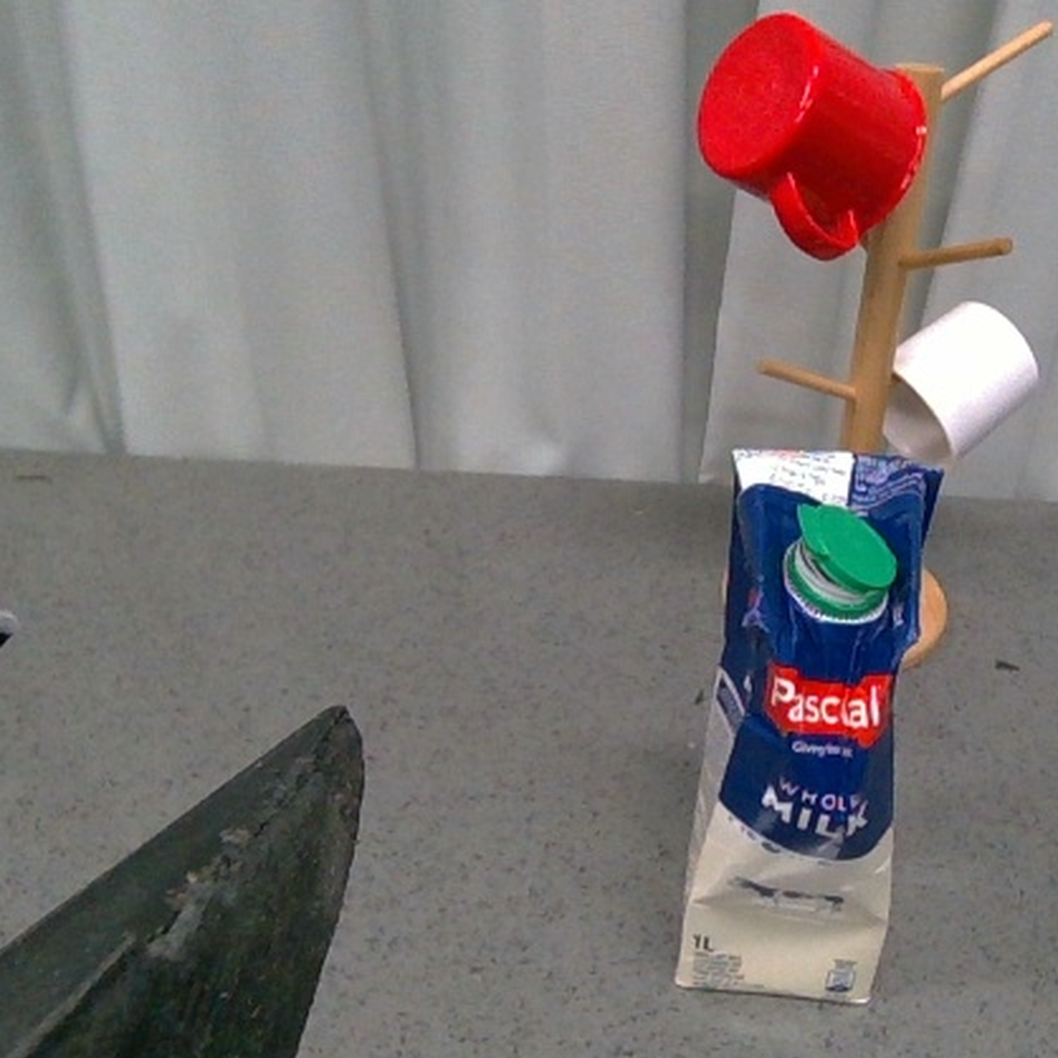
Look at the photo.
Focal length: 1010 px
- For my lab report, what is the width of the cup at (811, 127), in inches?
- ~2.6 inches
- Length of the cup at (811, 127) (longest side), in inches?
- ~3.7 inches
- Could you estimate how far the cup at (811, 127) is from the camera, in inches?
- ~15.1 inches
